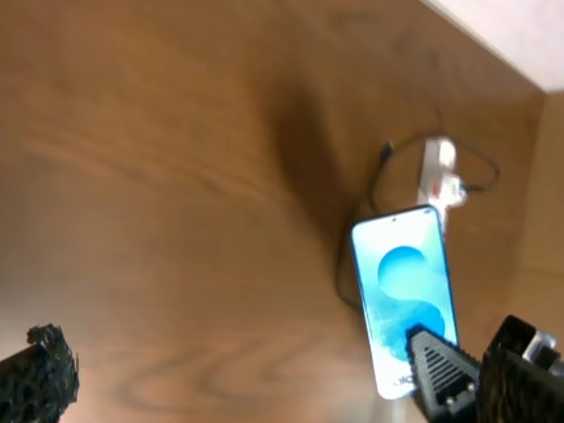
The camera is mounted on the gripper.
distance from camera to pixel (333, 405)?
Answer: 659 mm
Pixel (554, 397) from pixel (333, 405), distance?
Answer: 648 mm
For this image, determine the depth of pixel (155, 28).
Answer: 413 mm
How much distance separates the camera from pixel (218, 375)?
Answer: 512 mm
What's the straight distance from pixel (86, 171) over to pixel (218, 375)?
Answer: 285 mm
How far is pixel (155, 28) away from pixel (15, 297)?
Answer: 279 mm
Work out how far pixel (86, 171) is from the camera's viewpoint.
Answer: 388 mm
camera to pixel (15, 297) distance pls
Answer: 363 mm
